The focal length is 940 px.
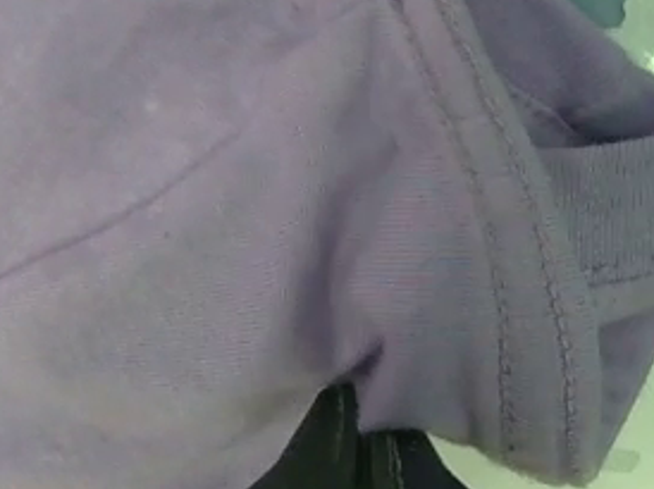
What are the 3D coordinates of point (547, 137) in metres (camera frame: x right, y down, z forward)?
(0.032, -0.015, 0.135)

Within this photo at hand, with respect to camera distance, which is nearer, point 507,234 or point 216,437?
point 507,234

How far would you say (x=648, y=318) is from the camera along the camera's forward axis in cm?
14.2

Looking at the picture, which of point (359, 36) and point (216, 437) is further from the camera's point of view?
point (216, 437)

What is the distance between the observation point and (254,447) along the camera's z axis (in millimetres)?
155

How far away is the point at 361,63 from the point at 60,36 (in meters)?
0.042

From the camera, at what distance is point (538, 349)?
13.1cm

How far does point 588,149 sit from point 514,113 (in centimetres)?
1.2

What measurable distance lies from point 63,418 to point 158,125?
0.050 m

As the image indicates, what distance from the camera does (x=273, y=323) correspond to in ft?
0.471

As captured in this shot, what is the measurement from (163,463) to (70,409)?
18mm

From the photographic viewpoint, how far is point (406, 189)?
133mm

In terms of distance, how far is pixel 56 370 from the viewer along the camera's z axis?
0.484 ft

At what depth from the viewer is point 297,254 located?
14.0cm

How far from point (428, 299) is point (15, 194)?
62 mm

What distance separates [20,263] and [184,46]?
4.1 cm

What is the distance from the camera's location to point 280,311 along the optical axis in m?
0.143

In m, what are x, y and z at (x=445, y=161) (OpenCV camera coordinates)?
(0.016, -0.011, 0.130)

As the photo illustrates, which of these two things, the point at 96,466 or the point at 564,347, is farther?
the point at 96,466

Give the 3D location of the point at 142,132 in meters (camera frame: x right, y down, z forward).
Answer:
(-0.026, -0.016, 0.138)

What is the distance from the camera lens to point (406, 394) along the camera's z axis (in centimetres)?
13.7
